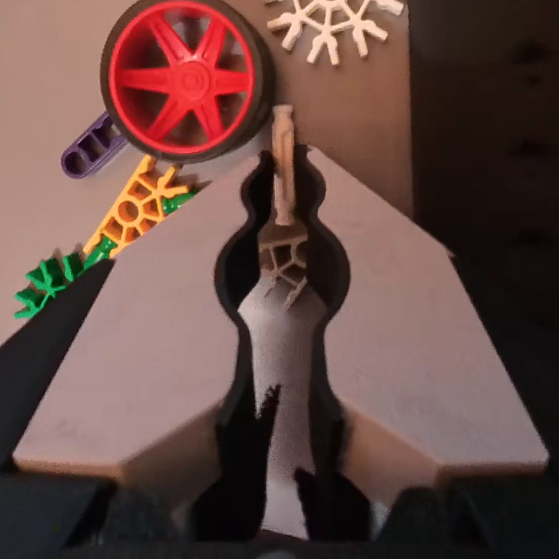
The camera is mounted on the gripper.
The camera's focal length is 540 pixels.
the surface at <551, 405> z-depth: 0.072 metres
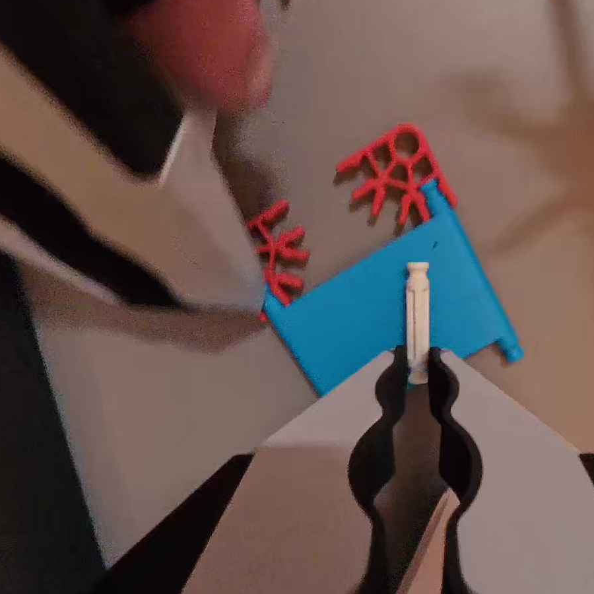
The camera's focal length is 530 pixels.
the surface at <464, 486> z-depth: 0.094 metres
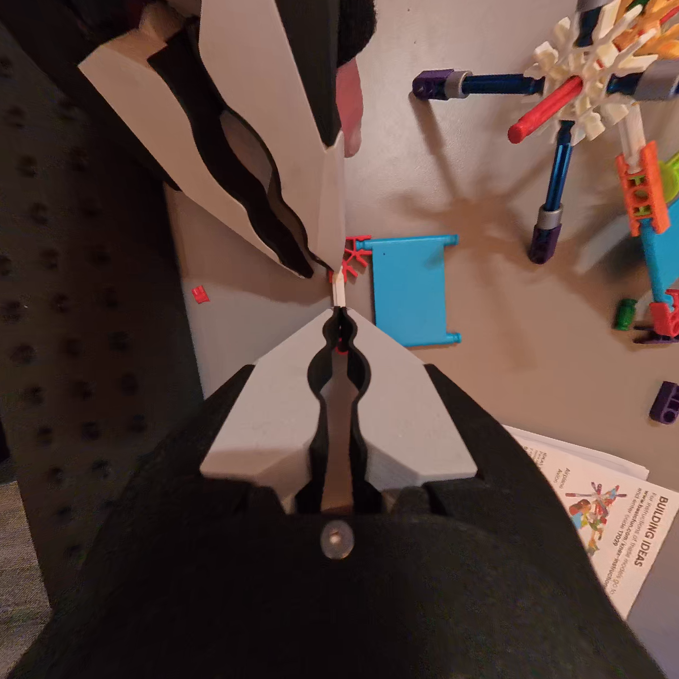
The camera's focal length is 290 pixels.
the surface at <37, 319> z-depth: 0.144 metres
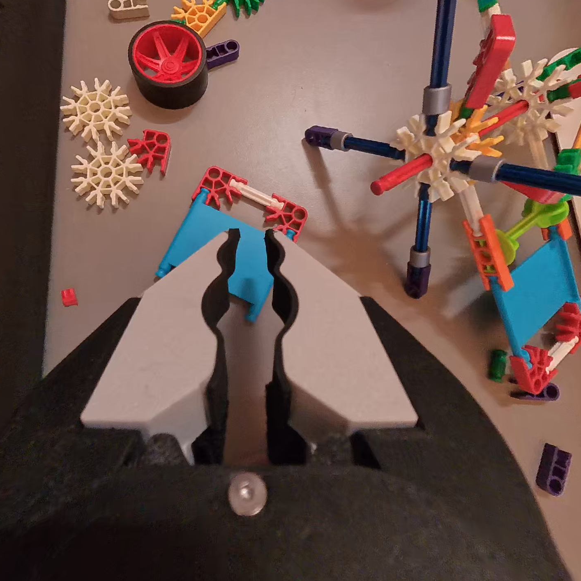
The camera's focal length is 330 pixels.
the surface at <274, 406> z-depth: 0.178 metres
